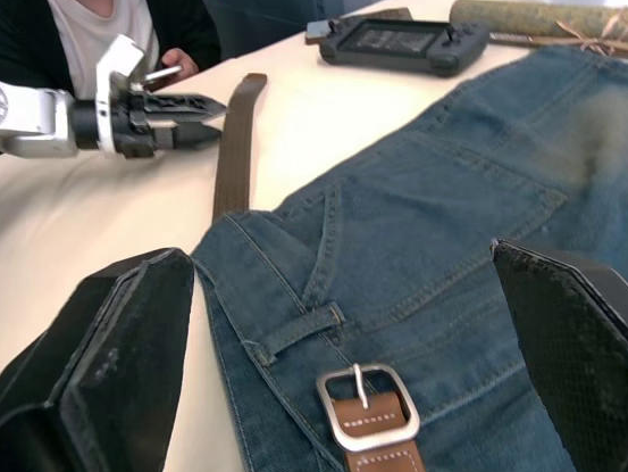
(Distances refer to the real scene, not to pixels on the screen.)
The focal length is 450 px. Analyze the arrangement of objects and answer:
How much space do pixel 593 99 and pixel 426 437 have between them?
0.354m

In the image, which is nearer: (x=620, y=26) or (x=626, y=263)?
(x=626, y=263)

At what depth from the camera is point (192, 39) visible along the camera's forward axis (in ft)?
3.078

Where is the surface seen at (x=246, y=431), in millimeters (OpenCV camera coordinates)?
(-34, 99, 228)

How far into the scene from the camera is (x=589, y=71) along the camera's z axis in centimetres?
43.4

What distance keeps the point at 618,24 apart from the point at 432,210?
0.334 m

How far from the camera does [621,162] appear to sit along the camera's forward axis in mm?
320

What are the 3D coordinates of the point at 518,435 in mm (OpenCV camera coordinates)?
(93, 91, 202)

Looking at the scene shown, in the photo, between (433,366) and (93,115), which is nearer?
(433,366)

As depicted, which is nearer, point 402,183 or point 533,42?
point 402,183

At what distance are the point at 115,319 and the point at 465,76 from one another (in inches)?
20.22

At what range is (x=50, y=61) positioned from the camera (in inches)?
31.39

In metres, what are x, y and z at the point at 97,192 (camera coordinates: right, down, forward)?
(-0.218, -0.044, 0.446)

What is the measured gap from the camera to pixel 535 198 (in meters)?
0.313

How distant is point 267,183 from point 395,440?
260mm

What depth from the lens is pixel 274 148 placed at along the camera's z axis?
1.463 feet

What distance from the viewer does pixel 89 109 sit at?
39.6 cm

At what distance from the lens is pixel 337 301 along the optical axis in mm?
272

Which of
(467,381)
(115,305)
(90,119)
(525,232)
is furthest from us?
(90,119)

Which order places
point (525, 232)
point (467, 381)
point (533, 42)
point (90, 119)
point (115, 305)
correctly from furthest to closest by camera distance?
point (533, 42), point (90, 119), point (525, 232), point (467, 381), point (115, 305)

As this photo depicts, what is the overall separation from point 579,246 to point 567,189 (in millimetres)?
61

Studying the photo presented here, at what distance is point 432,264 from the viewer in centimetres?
29.2

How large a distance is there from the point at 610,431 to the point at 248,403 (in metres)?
0.201
